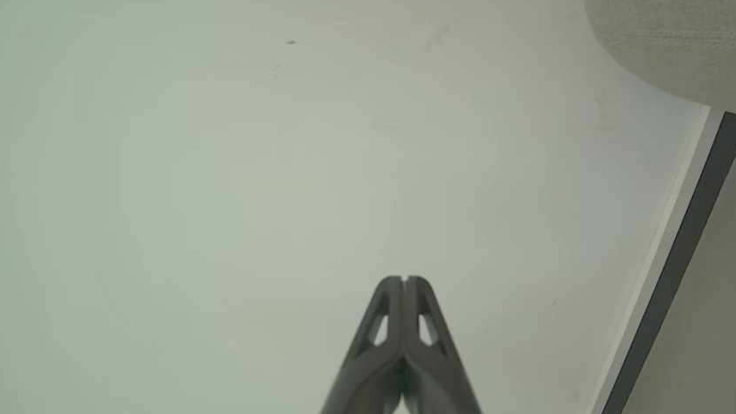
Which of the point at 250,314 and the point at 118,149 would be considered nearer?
the point at 118,149

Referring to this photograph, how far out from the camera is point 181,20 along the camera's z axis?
20.57 inches

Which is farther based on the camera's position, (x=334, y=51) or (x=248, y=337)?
(x=248, y=337)

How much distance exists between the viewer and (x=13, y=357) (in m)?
0.690

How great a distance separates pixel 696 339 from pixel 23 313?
1.022 meters

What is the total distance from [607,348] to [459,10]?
1.838 ft

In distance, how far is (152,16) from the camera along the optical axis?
522mm

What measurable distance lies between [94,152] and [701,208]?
815mm

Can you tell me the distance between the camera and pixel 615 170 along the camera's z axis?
21.69 inches

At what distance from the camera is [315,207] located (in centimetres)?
59.0

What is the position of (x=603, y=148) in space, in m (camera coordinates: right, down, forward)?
(0.308, -0.078, 0.542)

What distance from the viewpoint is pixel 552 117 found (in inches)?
20.99

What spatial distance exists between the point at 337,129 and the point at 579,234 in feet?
1.198

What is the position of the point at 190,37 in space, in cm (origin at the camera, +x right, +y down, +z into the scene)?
(-20.1, -19.1, 52.8)

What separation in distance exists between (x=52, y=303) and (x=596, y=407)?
0.906 meters

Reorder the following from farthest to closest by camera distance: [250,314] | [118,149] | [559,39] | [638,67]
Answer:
[250,314] > [118,149] > [559,39] > [638,67]

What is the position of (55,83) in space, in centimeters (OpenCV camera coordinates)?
(-36.9, -14.4, 55.1)

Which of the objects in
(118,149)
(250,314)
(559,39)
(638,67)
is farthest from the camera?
(250,314)

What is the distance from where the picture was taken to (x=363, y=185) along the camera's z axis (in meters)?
0.577

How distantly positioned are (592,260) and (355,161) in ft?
1.227

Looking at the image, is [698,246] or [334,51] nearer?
[334,51]

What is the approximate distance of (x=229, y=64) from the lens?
0.536 m

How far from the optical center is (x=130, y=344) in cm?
68.0
